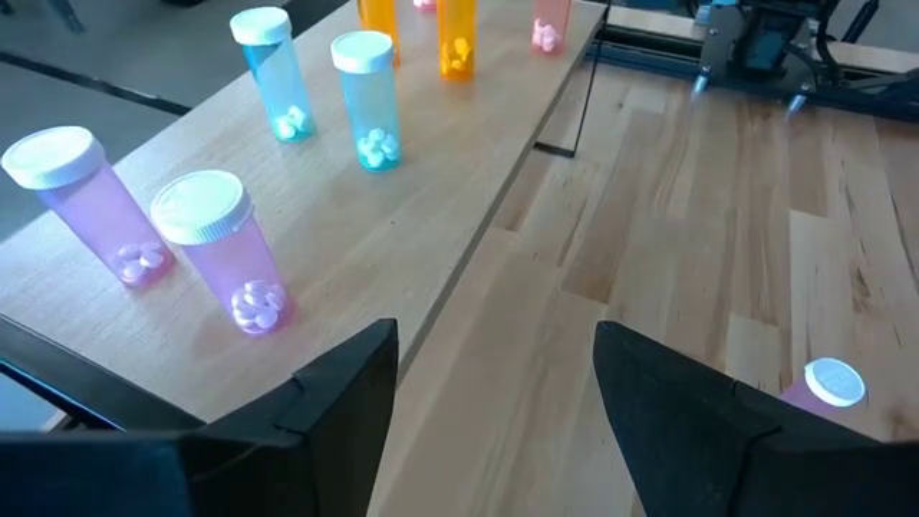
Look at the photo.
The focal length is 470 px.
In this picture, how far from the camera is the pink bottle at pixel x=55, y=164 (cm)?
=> Approx. 14.9 cm
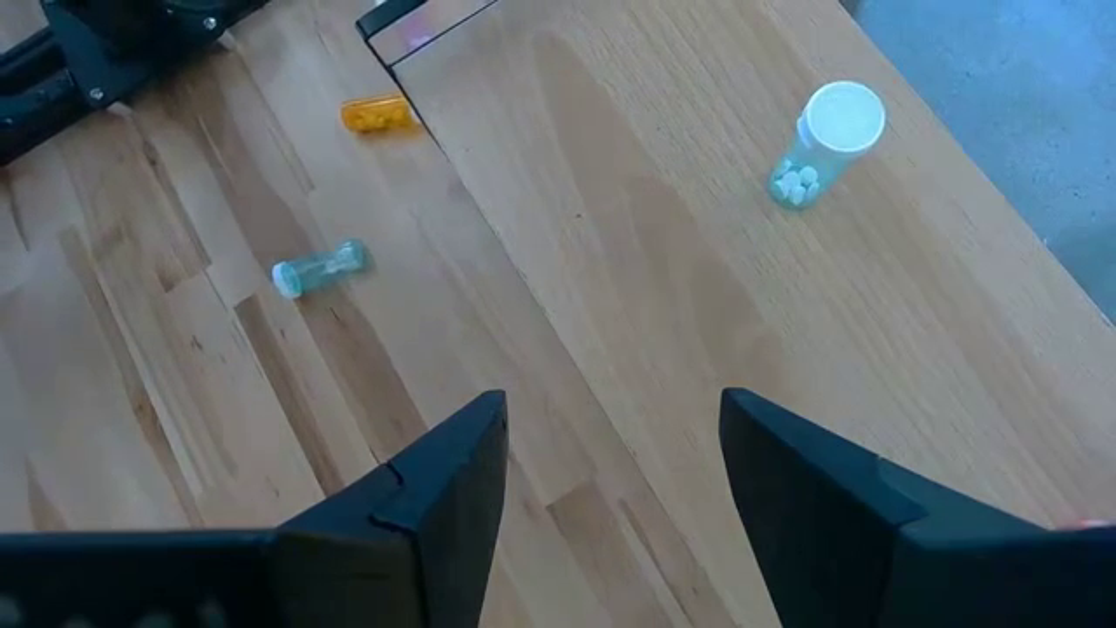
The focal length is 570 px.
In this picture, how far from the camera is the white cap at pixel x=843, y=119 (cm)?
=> Approx. 19.2 cm
